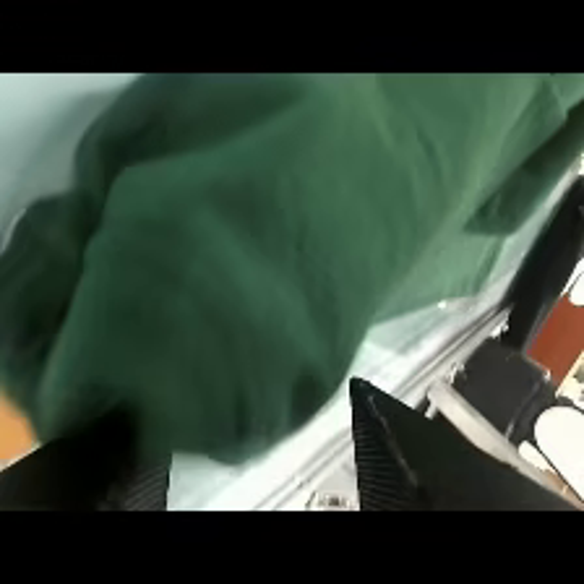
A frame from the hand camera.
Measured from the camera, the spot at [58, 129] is 145 millimeters away.
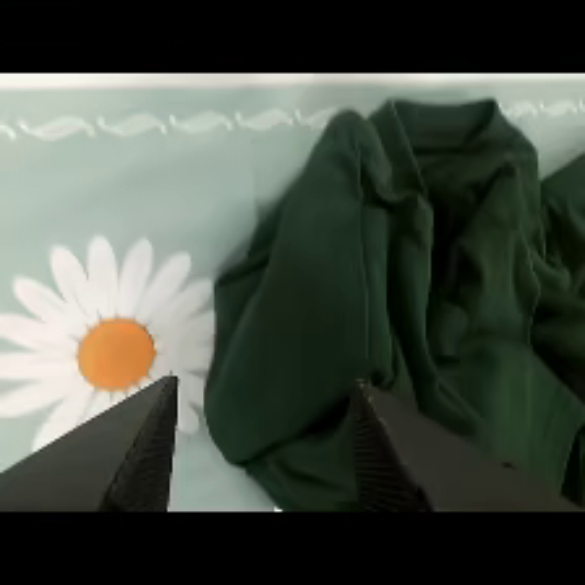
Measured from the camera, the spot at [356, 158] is 330 millimeters away.
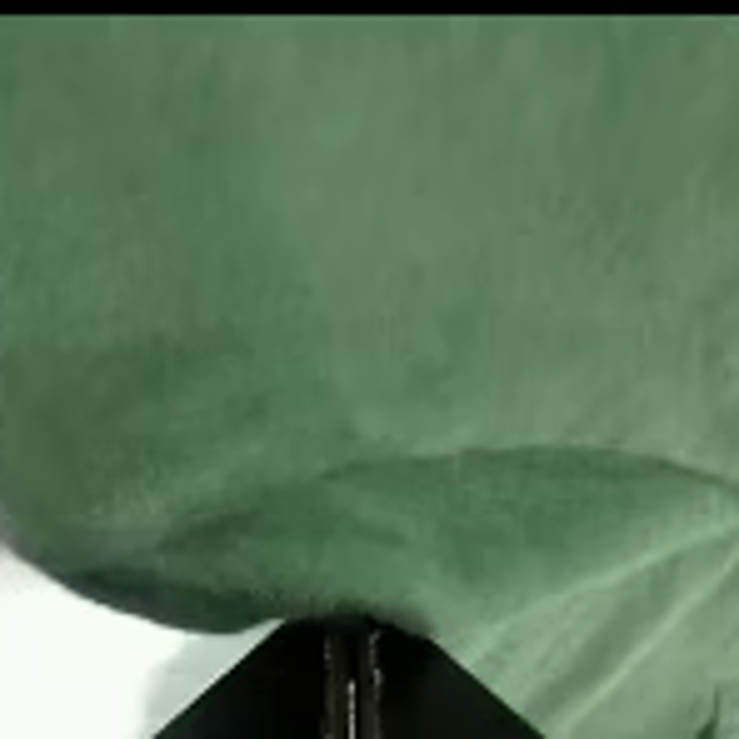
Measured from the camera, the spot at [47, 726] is 174 millimeters away.
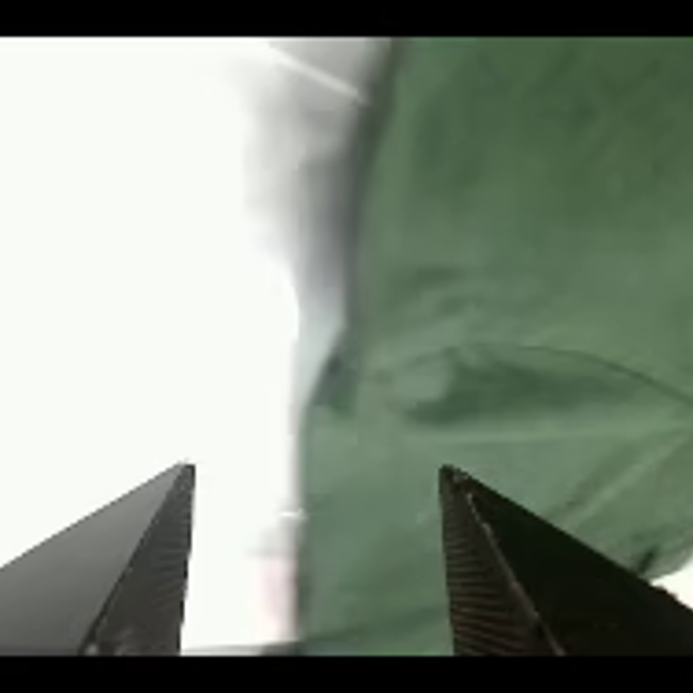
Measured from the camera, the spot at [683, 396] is 303 millimeters away.
